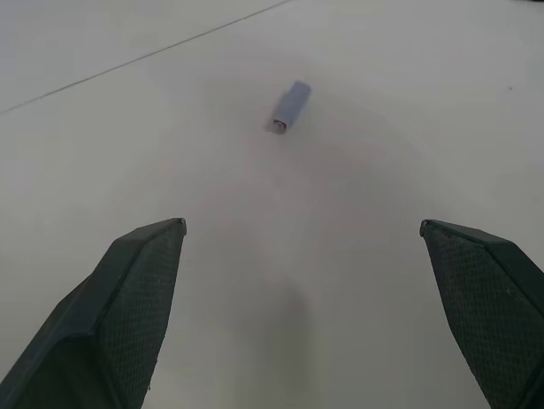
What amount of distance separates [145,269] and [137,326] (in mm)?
11

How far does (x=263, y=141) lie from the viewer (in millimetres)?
190

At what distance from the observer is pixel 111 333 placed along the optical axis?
0.059 metres

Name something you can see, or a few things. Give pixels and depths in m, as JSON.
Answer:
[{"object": "cap", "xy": [291, 107], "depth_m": 0.195}]

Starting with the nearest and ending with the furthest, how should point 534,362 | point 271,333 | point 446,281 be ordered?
point 534,362
point 446,281
point 271,333

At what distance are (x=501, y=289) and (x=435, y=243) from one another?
0.028 m

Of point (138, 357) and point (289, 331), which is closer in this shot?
point (138, 357)

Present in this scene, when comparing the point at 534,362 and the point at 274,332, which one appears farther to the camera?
the point at 274,332

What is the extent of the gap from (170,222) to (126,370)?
0.039 metres

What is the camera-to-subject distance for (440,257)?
0.300 feet

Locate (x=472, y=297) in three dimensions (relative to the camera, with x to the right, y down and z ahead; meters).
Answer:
(0.045, 0.021, 0.077)

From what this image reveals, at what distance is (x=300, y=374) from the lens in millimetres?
128

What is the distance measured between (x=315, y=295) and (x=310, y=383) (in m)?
0.033

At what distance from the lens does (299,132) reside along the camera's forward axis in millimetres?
194

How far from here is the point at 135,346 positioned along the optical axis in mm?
67

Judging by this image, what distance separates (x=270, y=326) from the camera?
13.5 cm

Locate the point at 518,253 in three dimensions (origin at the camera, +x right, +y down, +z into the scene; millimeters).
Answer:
(50, 10, 70)

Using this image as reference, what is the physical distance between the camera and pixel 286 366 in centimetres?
12.9
